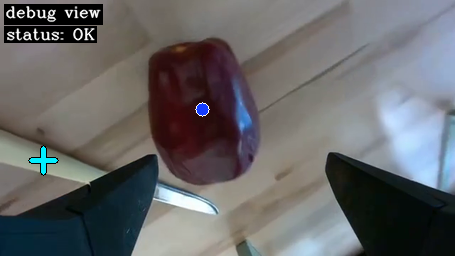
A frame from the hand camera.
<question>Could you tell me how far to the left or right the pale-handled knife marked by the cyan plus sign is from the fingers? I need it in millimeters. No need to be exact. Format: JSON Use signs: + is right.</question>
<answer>{"right_mm": -131}</answer>
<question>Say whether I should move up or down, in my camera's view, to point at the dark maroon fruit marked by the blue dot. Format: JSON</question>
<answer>{"estimate": "up"}</answer>
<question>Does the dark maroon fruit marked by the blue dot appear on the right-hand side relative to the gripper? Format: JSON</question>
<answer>{"estimate": false}</answer>
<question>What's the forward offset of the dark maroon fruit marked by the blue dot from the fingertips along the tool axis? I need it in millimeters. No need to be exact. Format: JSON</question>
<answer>{"estimate_mm": 12}</answer>
